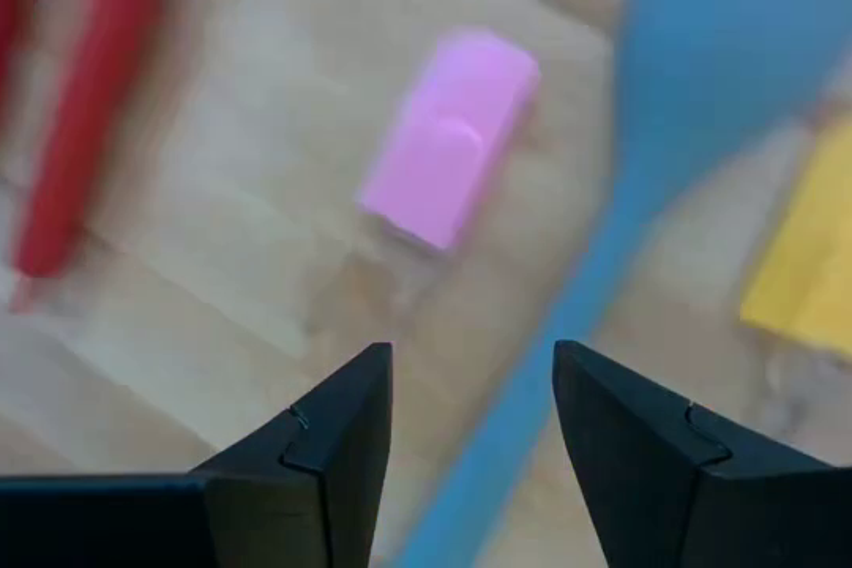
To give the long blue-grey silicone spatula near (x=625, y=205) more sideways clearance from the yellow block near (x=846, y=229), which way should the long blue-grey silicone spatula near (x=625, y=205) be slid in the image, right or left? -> left
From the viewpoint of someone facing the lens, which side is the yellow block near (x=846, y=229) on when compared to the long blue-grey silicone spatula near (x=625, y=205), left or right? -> left
